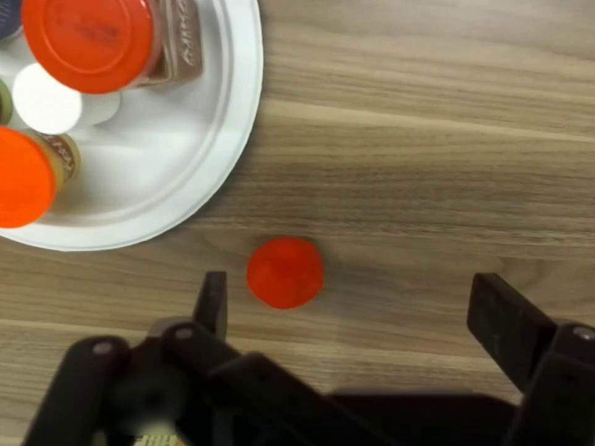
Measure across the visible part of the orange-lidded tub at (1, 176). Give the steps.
Physical size ≈ 5.0 cm
Edges: (5, 227), (18, 131)
Size in pixels = √((18 − 5)² + (227 − 131)²) = 97 px
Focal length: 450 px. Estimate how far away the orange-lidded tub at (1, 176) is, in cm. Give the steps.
Distance from the camera = focal length × physical size ÷ size in pixels = 450 × 5.0 ÷ 97 = 23.2 cm
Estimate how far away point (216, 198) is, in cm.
28.1
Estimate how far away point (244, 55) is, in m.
0.235
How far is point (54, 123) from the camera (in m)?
0.212
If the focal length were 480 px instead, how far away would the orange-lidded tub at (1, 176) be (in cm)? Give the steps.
Distance from the camera = focal length × physical size ÷ size in pixels = 480 × 5.0 ÷ 97 = 24.7 cm
